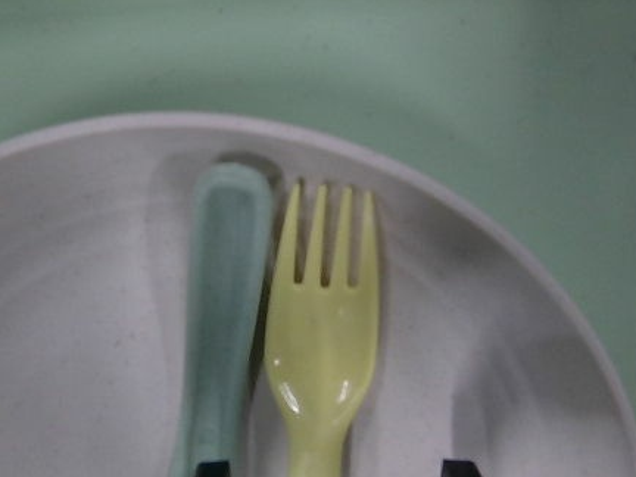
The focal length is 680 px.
viewer distance to the teal spoon seen at x=225, y=330 (centimeters) = 14.9
nearest to cam (the yellow fork seen at x=323, y=330|the spot at pixel x=64, y=133) = spot at pixel x=64, y=133
depth to the spot at pixel x=541, y=158 (centimeters) = 16.0
the plate seen at x=2, y=387 depth (from camera) (centimeters) = 15.4
distance from the plate seen at x=2, y=387 to the teal spoon seen at x=225, y=330 (centimeters) = 5.5
depth at the spot at pixel x=529, y=261 (centimeters) = 15.6
straight-line distance the yellow fork seen at x=323, y=330 to the spot at pixel x=84, y=27 (centimeters) = 8.4
